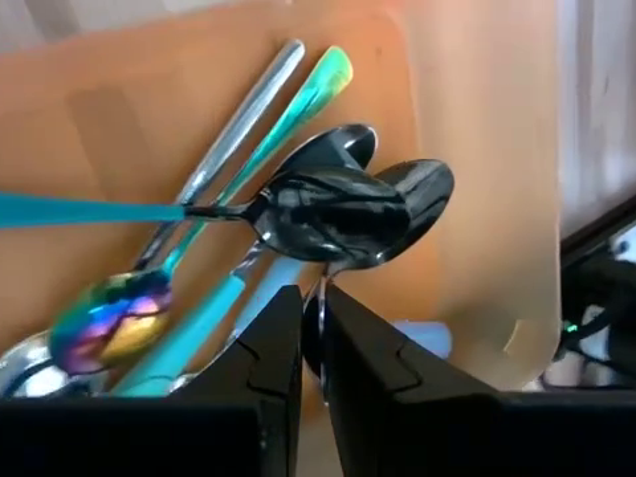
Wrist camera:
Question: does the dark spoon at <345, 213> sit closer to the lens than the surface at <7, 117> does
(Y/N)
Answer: N

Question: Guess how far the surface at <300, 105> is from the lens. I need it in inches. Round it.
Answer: 7 in

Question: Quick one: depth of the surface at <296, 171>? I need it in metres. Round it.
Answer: 0.17 m

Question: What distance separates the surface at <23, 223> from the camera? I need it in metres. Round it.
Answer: 0.14 m

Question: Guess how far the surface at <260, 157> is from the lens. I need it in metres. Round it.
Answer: 0.18 m

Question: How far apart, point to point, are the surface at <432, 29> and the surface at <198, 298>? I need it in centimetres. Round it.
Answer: 17 cm

